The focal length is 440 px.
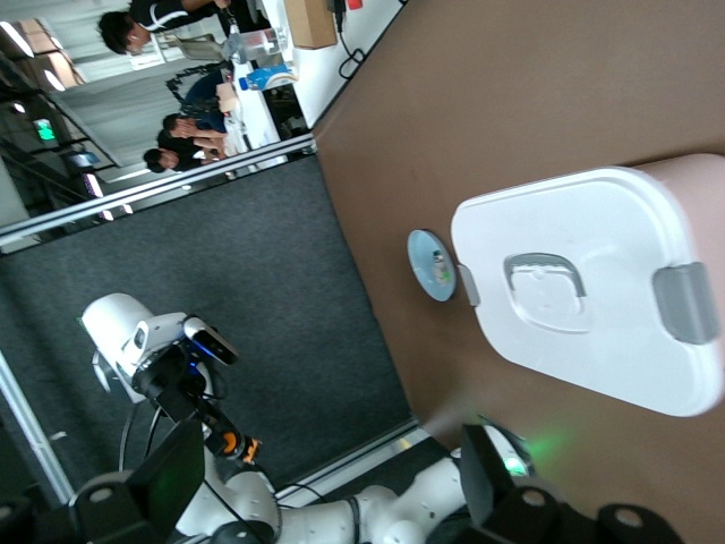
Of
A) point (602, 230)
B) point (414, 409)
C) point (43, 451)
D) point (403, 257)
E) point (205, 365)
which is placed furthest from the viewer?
point (414, 409)

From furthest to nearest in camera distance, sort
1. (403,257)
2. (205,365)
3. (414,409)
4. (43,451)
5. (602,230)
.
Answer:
(414,409) → (43,451) → (403,257) → (205,365) → (602,230)

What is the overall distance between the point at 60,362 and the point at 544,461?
1484 millimetres

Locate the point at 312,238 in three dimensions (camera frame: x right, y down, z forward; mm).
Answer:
(-201, -134, 1654)

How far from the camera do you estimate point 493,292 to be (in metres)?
0.589

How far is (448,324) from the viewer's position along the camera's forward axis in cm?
113.3

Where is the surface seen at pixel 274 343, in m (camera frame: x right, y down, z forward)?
(-0.338, 0.260, 1.633)

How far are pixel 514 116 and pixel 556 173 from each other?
10.9 centimetres

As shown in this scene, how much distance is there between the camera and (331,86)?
124.1 cm

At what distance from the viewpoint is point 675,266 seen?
34.2 centimetres

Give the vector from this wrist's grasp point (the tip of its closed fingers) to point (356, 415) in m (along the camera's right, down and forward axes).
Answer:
(-0.025, 0.495, 1.559)

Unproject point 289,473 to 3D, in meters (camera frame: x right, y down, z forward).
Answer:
(-0.288, 0.754, 1.654)

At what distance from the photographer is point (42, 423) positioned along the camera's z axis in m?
1.416

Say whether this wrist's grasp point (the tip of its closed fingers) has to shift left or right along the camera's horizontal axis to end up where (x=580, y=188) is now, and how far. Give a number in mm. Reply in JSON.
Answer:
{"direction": "right", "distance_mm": 204}

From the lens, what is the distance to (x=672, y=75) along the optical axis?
16.93 inches

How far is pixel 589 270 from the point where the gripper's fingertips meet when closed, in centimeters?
34.8

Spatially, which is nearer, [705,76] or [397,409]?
[705,76]

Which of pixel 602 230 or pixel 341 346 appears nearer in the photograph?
pixel 602 230

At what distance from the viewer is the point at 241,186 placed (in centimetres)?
158.1

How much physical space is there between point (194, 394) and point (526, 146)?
608 millimetres

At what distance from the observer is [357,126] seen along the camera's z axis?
118.2 centimetres

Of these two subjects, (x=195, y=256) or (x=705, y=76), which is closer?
(x=705, y=76)

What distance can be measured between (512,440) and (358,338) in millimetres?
786

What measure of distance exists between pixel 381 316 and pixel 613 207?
130.9 centimetres

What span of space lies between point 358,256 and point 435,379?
529 mm

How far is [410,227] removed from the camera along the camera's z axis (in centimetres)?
111.4

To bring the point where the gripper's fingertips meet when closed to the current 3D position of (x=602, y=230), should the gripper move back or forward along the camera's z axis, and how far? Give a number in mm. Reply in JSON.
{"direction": "forward", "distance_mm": 225}
